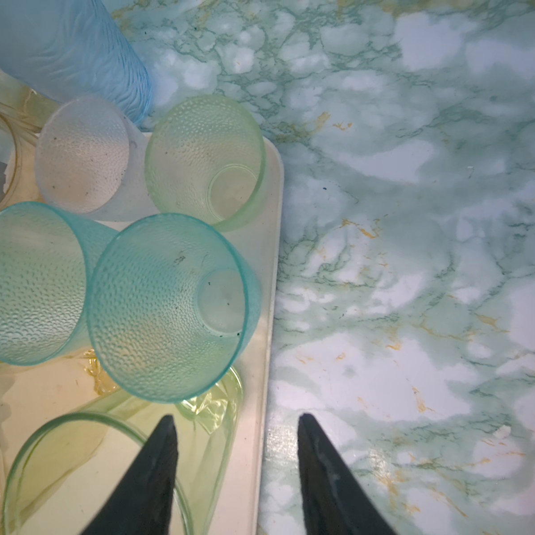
Would the claim 'the cup sits to the left of the pale blue tumbler at column 55, row 43 from the camera's view' be accurate? Answer: No
After rotating the image 360 degrees, does the pale blue tumbler at column 55, row 43 appear to the left of the cup? Answer: Yes
In a coordinate system for this image where y increases upward, would the cup get a higher y value than the teal tumbler at column 38, row 248? Answer: Yes
